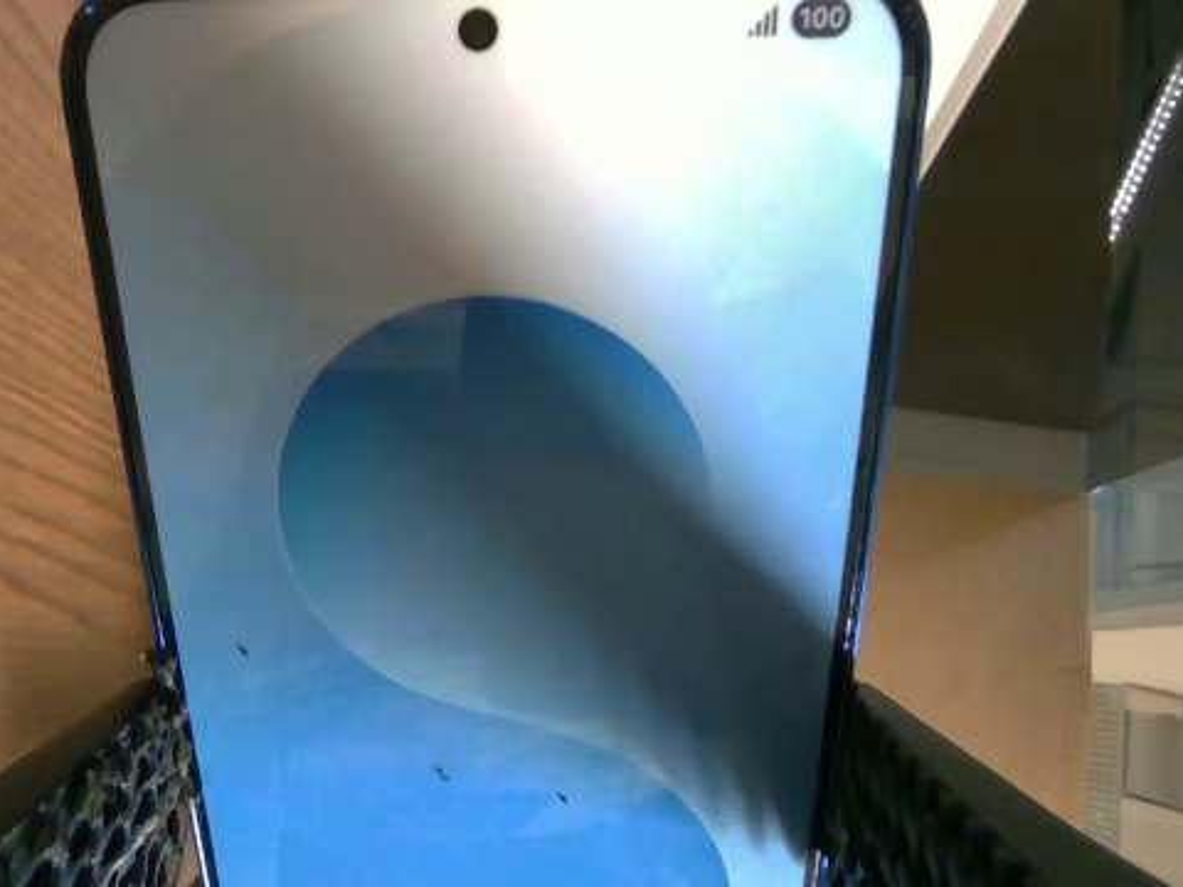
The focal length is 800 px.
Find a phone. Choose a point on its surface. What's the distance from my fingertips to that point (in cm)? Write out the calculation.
Where the fingertips would meet: pixel (502, 728), depth ≈ 9.5 cm
Phone: pixel (496, 232), depth ≈ 7.1 cm
Ahead = object depth - fingertip depth = 7.1 - 9.5 = -2.4 cm
Right of the fingertips ≈ 0.0 cm
Down from the fingertips ≈ -5.3 cm
Distance = √(ahead² + right² + down²) = √((-2.4)² + 0.0² + (-5.3)²) = 5.8 cm
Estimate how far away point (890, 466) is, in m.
1.030
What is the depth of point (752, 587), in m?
0.080
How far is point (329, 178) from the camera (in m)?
0.070
